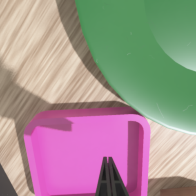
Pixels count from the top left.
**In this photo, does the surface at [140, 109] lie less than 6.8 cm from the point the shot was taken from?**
nope

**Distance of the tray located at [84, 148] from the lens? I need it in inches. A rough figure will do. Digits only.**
7

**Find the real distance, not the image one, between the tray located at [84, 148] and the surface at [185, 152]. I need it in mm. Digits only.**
112

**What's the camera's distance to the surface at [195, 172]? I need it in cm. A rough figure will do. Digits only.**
20

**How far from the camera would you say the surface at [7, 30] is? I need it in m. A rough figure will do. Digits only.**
0.15

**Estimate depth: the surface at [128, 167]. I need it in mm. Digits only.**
189

